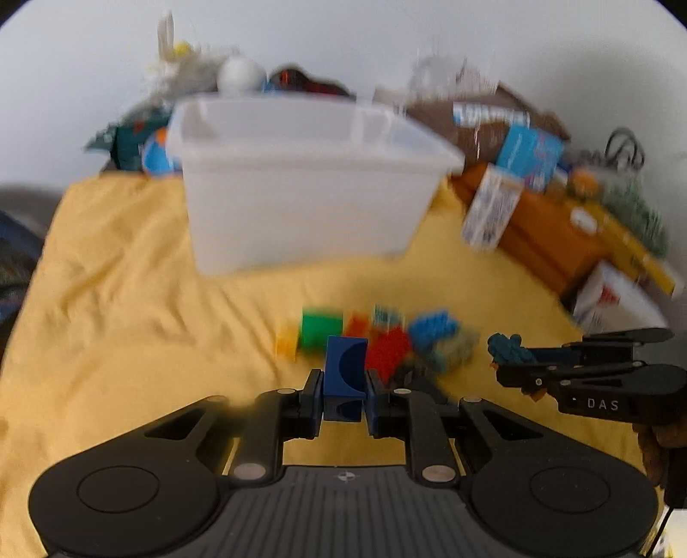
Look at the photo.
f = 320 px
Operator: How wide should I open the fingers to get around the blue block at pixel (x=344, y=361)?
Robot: 1.8 cm
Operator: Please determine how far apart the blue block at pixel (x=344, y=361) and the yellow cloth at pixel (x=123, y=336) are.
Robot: 18.2 cm
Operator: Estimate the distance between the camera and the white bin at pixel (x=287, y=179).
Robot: 23.3 cm
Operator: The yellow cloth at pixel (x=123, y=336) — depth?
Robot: 20.3 cm
